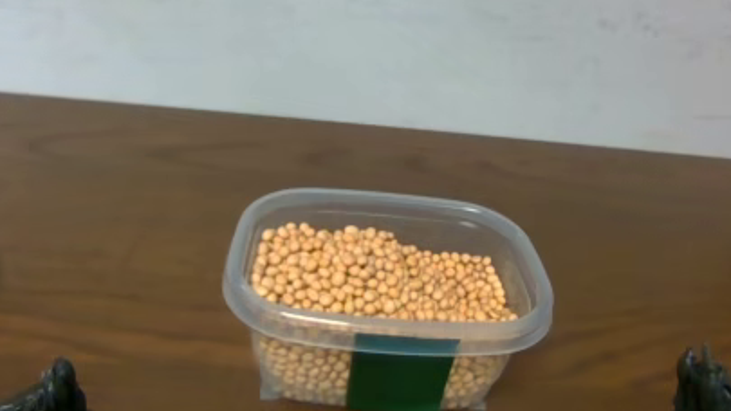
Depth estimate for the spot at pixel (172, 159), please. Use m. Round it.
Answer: 0.51
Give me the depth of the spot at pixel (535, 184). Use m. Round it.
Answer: 0.54
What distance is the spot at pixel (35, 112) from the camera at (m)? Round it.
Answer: 0.57
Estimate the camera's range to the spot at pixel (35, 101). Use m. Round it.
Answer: 0.59
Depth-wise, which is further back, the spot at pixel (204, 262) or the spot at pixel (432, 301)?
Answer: spot at pixel (204, 262)
